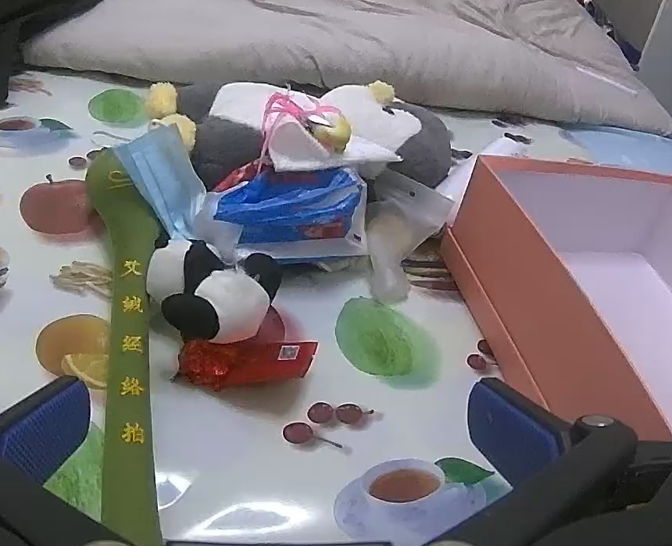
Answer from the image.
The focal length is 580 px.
**How much depth separates the point at x=473, y=305 from the point at x=312, y=19? Round it. Tell me briefly.**
About 33 centimeters further away.

**How much depth separates the point at x=594, y=497 from the point at x=442, y=455? Round it. Tell me briefly.**
About 34 centimeters further away.

**How much depth separates the point at x=43, y=540 from the point at x=458, y=432? Round it. Tell me briefly.**
About 38 centimeters further away.

**What's the camera depth reading for the point at x=74, y=41? Round it. Tell me briefly.**
Looks like 70 centimeters.

**I'd like to know the distance between the point at x=442, y=455 and the point at x=594, y=497. Round it. Tell me briefly.**
It comes to 35 centimeters.

